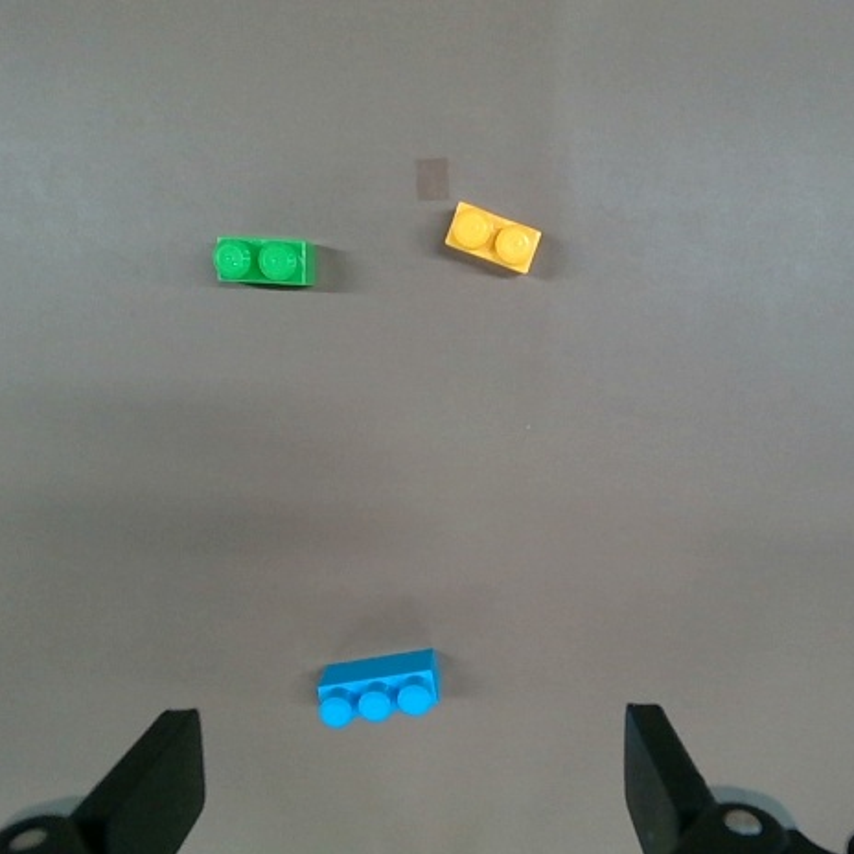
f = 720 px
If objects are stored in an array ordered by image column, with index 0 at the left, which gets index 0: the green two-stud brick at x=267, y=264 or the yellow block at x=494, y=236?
the green two-stud brick
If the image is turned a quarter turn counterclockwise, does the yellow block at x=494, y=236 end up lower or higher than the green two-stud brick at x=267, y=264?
higher
